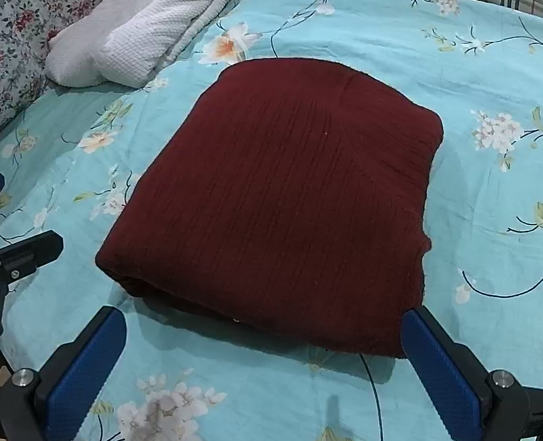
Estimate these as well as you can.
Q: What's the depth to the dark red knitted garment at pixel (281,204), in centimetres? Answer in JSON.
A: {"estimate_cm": 20.3}
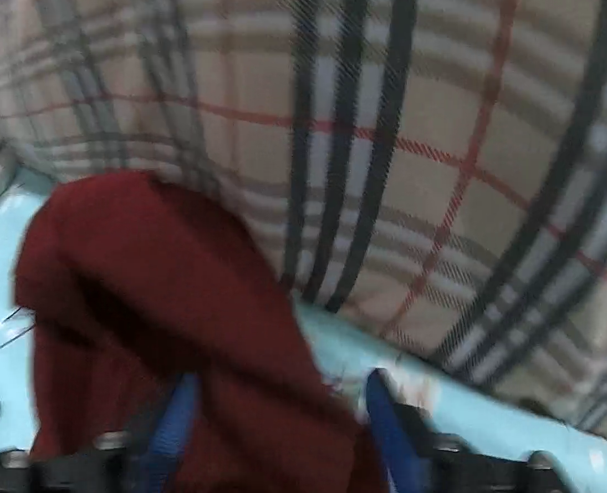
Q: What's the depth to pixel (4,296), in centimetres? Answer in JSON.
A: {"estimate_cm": 17.3}
